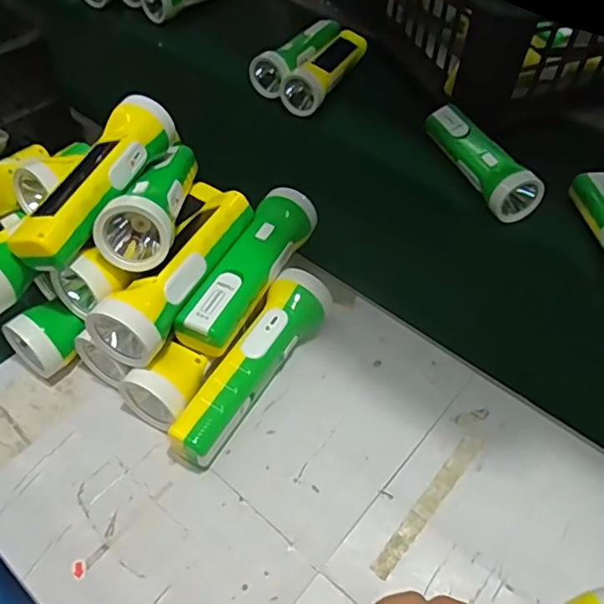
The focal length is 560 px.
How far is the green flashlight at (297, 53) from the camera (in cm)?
73.2
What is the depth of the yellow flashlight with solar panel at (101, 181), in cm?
44.0
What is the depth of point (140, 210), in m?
0.428
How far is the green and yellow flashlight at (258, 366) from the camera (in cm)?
43.7
